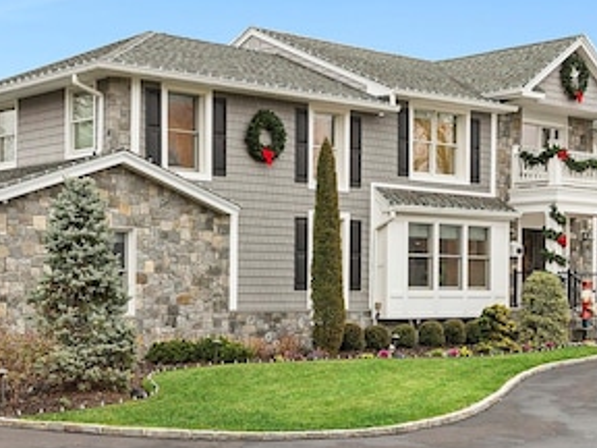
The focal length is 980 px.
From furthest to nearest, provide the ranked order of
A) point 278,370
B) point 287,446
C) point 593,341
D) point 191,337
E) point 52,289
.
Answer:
1. point 593,341
2. point 191,337
3. point 278,370
4. point 52,289
5. point 287,446

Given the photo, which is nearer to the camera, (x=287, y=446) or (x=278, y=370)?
(x=287, y=446)

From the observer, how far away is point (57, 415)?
12573 millimetres

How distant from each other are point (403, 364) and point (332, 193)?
16.3 ft

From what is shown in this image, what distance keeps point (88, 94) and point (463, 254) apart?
10357 millimetres

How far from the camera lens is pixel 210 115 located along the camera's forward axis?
2165cm

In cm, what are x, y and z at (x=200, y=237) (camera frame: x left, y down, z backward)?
(210, 29, -2085)

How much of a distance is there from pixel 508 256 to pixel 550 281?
10.5 ft

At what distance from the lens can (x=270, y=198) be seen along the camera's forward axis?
889 inches

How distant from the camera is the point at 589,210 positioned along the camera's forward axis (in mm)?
27707

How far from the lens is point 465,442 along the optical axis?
445 inches

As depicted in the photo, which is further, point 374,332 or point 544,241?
point 544,241

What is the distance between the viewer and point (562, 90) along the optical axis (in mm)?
28264

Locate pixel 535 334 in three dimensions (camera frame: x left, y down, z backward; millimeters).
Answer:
(-5521, 2596, -23140)

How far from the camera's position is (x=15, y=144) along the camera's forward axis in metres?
22.8

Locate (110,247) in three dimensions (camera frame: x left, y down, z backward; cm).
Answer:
(286, 36, -1485)

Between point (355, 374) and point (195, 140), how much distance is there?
24.4ft

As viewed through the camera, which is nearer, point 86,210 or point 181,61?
point 86,210

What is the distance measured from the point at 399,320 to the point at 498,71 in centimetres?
865

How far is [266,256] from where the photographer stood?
2220 cm

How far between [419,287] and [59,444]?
14887 millimetres

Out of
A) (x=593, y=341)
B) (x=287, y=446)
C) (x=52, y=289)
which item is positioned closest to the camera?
(x=287, y=446)

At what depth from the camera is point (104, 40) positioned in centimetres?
2480
